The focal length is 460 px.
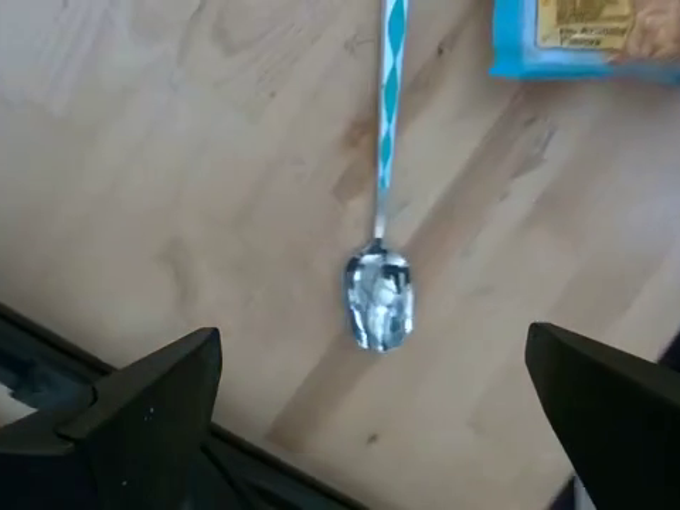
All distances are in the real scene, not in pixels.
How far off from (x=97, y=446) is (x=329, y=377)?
0.181 m

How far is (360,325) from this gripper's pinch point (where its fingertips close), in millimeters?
120

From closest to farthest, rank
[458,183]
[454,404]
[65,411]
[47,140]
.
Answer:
[65,411], [47,140], [458,183], [454,404]

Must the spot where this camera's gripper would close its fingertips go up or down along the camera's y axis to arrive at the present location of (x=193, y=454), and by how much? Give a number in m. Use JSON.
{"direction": "down", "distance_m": 0.019}

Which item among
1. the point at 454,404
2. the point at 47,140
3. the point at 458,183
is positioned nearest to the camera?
the point at 47,140

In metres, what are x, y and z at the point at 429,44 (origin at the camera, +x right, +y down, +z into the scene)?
(0.042, -0.099, 0.217)

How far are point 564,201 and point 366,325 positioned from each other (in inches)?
4.94

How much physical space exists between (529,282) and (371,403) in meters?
0.107

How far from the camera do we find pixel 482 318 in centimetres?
24.8

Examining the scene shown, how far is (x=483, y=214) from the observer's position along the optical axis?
238mm

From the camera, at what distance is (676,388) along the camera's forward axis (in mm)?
71

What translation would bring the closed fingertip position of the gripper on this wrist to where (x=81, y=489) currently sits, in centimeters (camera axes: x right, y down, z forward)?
(-4.0, 1.0, -5.3)

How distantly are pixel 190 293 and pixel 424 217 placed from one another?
119 millimetres

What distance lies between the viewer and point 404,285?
23.0 cm

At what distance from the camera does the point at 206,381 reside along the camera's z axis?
0.095m

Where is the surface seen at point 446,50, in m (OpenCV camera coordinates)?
(0.051, -0.097, 0.219)

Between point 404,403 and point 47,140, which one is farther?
point 404,403

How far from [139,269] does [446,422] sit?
0.591ft

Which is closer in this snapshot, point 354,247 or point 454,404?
point 354,247

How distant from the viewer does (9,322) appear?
7.46 inches

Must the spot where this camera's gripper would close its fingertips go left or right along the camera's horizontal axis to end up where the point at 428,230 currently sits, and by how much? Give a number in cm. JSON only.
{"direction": "right", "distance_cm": 3.7}

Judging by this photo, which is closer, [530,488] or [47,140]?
[47,140]

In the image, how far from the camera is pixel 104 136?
0.632 ft

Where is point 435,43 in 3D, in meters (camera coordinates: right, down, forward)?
(0.045, -0.100, 0.217)

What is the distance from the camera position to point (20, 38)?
0.180 metres

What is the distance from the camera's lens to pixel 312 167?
8.45 inches

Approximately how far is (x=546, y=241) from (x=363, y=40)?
140 millimetres
